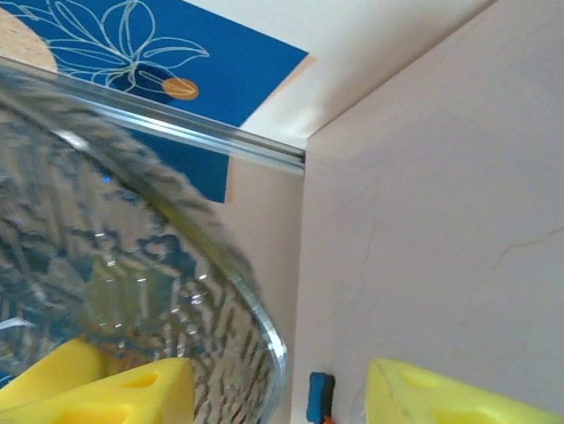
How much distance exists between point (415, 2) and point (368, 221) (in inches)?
11.31

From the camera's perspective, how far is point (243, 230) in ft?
2.753

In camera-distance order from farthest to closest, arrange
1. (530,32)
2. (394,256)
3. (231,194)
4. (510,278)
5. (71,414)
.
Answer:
(231,194)
(394,256)
(530,32)
(510,278)
(71,414)

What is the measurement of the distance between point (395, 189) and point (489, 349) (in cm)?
24.6

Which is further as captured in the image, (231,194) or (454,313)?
(231,194)

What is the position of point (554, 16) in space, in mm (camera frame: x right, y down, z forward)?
(270, -194, 450)

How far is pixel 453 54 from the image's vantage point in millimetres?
564

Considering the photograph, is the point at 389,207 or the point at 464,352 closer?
the point at 464,352

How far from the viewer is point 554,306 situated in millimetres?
387

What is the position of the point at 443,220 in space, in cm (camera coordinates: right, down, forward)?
(18.7, 0.9, 52.1)

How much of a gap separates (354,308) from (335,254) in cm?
10.3

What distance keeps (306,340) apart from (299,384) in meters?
0.071

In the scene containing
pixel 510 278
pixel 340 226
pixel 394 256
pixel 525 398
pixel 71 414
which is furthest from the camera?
pixel 340 226

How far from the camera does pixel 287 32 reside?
60.6 cm

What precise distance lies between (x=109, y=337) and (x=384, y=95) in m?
0.612

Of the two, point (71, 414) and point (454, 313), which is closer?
point (71, 414)

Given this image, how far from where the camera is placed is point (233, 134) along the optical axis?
857 mm

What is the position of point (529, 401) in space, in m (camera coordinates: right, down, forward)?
(0.215, 0.165, 0.387)

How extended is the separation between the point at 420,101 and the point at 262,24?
0.233 metres

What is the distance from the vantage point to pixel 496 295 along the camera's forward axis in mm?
439

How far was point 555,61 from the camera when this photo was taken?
0.438m

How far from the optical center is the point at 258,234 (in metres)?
0.851

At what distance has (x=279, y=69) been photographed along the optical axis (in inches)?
26.85
